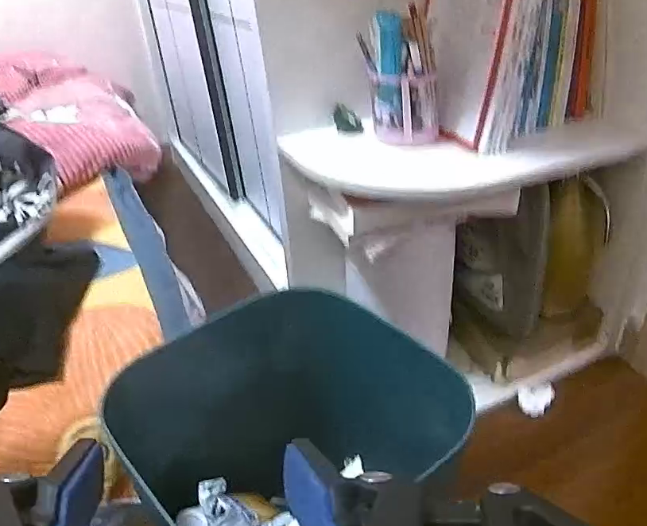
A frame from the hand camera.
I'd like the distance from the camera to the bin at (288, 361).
522 millimetres
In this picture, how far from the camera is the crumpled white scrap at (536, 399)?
947 millimetres
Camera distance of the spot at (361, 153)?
803 millimetres
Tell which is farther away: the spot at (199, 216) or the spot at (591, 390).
the spot at (199, 216)
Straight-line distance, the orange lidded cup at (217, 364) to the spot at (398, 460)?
I don't see an orange lidded cup.
